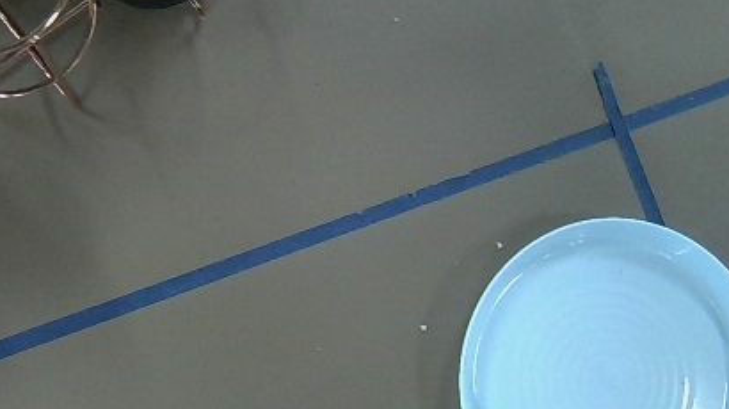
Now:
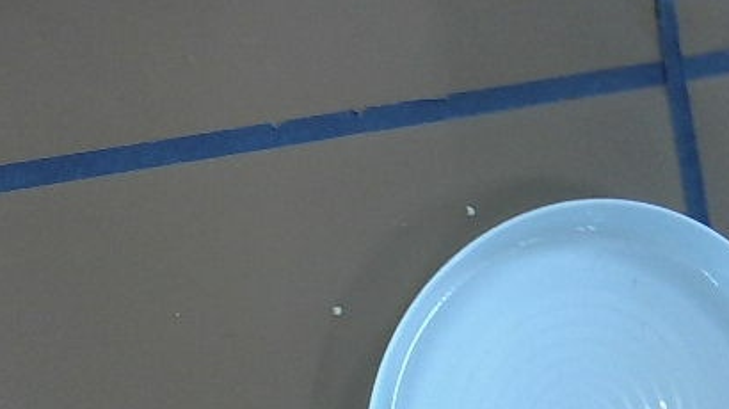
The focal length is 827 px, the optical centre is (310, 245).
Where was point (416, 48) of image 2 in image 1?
[443, 144]
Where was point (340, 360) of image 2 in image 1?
[433, 359]
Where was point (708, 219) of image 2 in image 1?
[662, 220]
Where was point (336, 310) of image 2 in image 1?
[423, 327]
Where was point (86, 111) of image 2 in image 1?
[239, 226]
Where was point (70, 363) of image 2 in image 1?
[258, 393]
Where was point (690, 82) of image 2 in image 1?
[632, 132]
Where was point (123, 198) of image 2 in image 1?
[272, 278]
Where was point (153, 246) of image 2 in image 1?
[297, 306]
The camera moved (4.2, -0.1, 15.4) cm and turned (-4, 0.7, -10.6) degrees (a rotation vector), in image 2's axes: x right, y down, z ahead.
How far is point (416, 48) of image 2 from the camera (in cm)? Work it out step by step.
Same point in image 1: (443, 144)
Lens distortion: small
Corrected for the turn = (443, 144) rotated by (4, -0.7, 10.6) degrees = (456, 111)
Shift in y = 111 − 48 = 63 px
Pixels from centre = 111 − 245 = -134 px
Depth = (focal length × move down − pixels from centre × move ahead) / shift = (827 × (-0.1) − (-134) × 15.4) / 63 = (-82.7 − (-2063.6)) / 63 = 1980.9 / 63 = 31.4 cm
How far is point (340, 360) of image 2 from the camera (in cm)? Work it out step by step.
Same point in image 1: (433, 359)
Lens distortion: small
Corrected for the turn = (433, 359) rotated by (4, -0.7, 10.6) degrees = (404, 320)
Shift in x = 404 − 340 = 64 px
Pixels from centre = 404 − 310 = 94 px
Depth = (focal length × move right − pixels from centre × move ahead) / shift = (827 × 4.2 − 94 × 15.4) / 64 = (3473.4 − 1447.6) / 64 = 2025.8 / 64 = 31.7 cm
